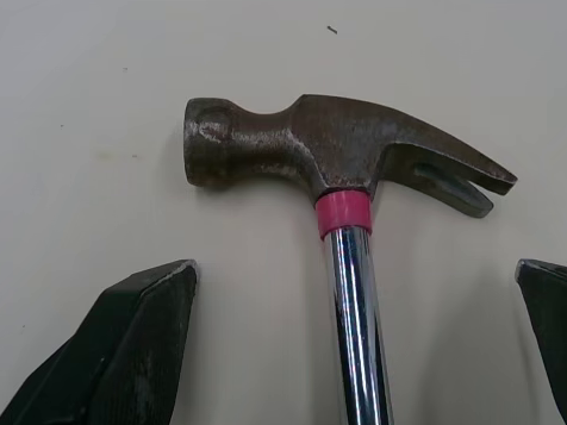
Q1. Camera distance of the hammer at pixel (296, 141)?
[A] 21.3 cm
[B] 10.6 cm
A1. [B] 10.6 cm

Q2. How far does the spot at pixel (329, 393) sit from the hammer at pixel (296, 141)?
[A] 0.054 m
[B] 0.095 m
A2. [A] 0.054 m

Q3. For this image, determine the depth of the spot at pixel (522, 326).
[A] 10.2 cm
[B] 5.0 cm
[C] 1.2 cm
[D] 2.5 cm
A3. [A] 10.2 cm

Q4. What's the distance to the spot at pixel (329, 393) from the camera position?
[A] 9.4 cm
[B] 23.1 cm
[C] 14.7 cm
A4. [A] 9.4 cm

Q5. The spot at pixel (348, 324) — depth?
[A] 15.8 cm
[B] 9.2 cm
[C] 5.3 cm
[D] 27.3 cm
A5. [B] 9.2 cm

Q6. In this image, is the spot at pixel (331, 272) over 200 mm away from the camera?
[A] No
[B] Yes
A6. [A] No

